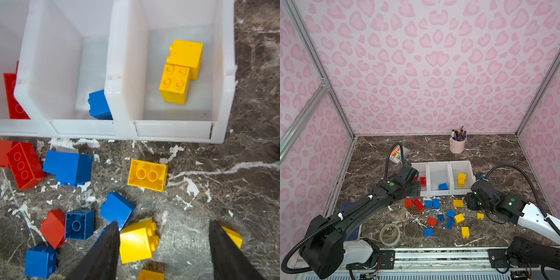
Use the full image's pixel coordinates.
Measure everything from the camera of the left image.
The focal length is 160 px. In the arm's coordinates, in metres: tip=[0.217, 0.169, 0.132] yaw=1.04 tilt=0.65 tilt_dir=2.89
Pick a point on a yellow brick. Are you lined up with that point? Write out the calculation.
Yellow brick: pixel (138, 239)
Going straight down, the gripper lands at: (180, 194)
Gap right in the picture ≈ -0.050 m
Gap up in the picture ≈ -0.045 m
Picture right, in the arm's axes = (cos(yaw), sin(yaw)) = (cos(1.04), sin(1.04)) = (0.506, 0.862)
Picture up, in the arm's axes = (-sin(yaw), cos(yaw)) = (-0.862, 0.506)
Move = gap right × picture right + gap up × picture up = -0.050 × (0.506, 0.862) + (-0.045) × (-0.862, 0.506) = (0.013, -0.066) m
Target = tip + move = (0.217, 0.169) + (0.013, -0.066) = (0.230, 0.103) m
Length of the move = √(0.013² + (-0.066)²) = 0.067 m
Lined up (within 0.02 m)? 0.067 ≥ 0.02, so no
